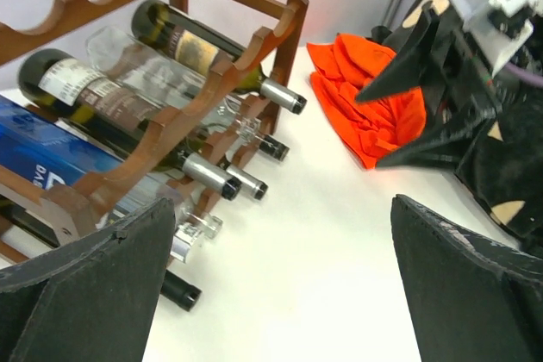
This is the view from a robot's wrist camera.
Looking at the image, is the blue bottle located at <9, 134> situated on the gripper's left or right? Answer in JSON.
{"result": "left"}
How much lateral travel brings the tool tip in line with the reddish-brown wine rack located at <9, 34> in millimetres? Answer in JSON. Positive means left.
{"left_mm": 275}
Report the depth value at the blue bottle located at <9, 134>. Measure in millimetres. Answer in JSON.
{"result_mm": 349}
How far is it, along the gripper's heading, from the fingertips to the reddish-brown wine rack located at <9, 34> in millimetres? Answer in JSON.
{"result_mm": 252}
